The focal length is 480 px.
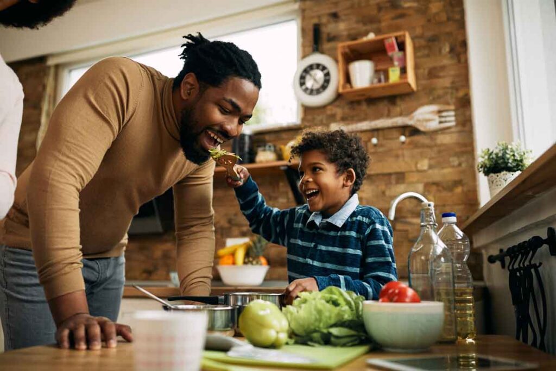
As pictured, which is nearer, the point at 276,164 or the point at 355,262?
the point at 355,262

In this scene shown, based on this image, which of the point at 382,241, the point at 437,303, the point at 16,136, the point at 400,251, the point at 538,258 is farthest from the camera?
the point at 400,251

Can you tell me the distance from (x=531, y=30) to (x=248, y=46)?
6.59 feet

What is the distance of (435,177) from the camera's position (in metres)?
2.88

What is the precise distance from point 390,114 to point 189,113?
190 centimetres

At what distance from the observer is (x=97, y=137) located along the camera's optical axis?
116cm

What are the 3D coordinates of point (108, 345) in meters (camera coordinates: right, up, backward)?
(-0.30, -0.28, -0.85)

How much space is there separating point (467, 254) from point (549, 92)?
1.01 metres

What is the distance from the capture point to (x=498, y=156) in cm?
207

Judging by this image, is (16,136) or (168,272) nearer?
(16,136)

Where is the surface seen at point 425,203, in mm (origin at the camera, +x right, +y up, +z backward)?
(339, -42, -1111)

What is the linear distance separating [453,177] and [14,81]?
7.92 feet

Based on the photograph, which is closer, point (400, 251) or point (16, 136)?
point (16, 136)

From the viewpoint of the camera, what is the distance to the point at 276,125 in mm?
3336

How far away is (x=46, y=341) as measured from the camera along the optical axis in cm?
139

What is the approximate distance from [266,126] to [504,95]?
1510 mm

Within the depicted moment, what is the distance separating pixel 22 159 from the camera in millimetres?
4074

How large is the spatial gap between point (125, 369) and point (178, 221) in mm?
987

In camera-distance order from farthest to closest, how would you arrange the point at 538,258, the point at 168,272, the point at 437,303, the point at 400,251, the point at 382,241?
1. the point at 168,272
2. the point at 400,251
3. the point at 382,241
4. the point at 538,258
5. the point at 437,303

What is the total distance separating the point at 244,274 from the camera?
282 cm

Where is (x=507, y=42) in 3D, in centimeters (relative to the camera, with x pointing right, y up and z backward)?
(126, 78, -265)

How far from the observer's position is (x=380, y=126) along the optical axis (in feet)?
9.91

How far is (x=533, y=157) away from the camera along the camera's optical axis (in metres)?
2.12
